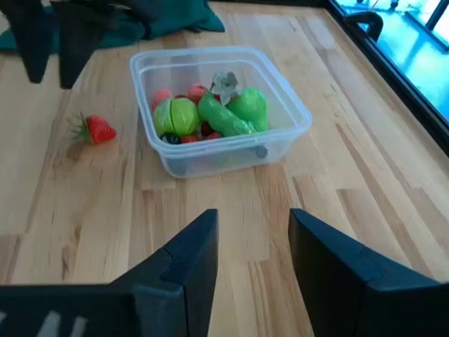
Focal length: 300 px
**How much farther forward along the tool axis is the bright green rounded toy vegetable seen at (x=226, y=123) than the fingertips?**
9.6 in.

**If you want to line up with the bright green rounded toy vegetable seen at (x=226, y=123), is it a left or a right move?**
Left.

